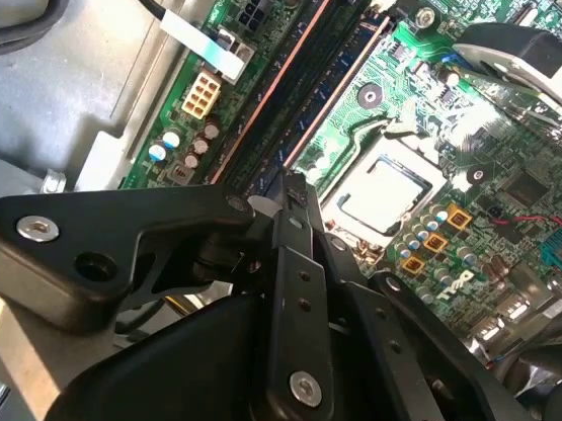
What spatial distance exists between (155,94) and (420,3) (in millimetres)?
128

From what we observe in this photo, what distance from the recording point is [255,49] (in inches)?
6.84

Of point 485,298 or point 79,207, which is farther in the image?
point 485,298

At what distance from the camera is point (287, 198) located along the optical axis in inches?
5.51

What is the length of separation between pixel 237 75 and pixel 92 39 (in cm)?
8.1

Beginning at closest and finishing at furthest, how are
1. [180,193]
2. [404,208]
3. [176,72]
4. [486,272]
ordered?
[180,193] < [176,72] < [404,208] < [486,272]

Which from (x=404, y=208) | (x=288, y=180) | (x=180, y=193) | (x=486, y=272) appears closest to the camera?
(x=180, y=193)

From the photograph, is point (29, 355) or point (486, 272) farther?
point (486, 272)

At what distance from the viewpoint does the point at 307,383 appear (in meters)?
0.064

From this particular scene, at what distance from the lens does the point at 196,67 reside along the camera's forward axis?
0.180 metres

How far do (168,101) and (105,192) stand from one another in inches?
4.36

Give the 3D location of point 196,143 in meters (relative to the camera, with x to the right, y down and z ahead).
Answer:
(-0.039, -0.031, 0.185)

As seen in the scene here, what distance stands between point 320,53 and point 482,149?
0.325 ft

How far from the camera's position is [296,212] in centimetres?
13.6

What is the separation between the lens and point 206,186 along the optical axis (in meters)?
0.116

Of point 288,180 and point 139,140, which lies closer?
point 288,180

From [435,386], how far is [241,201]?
7.0 cm

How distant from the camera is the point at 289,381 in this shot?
0.204ft

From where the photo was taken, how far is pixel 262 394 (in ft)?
0.198

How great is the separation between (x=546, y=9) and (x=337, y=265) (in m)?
0.155

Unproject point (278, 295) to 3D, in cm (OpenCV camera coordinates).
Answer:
(0.0, 1.7, 8.2)

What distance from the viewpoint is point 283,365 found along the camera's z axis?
64 mm

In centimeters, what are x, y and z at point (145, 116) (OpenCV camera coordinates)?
(-6.8, -4.7, 20.1)
